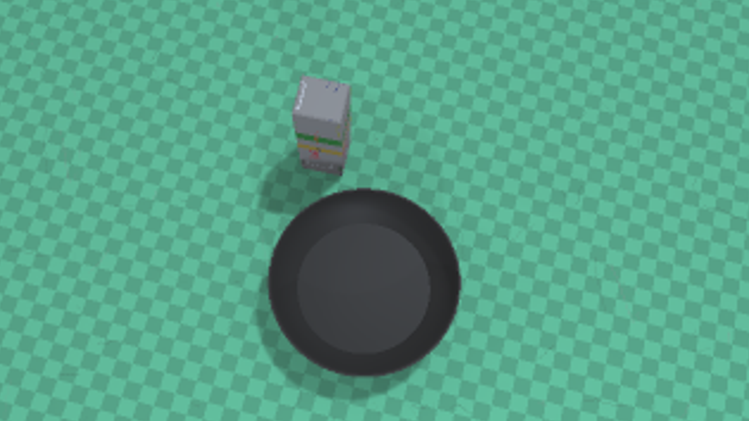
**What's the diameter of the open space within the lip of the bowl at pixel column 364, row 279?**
10.0 cm.

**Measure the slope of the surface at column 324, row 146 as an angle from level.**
90 deg.

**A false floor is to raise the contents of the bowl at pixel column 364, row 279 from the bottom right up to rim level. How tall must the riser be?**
2.0 cm.

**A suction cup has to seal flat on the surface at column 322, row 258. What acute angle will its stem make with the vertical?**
1 deg.

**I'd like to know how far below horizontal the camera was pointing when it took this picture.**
72 deg.

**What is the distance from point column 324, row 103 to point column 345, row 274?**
9.7 cm.

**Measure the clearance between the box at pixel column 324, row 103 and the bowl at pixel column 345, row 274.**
1.8 cm.

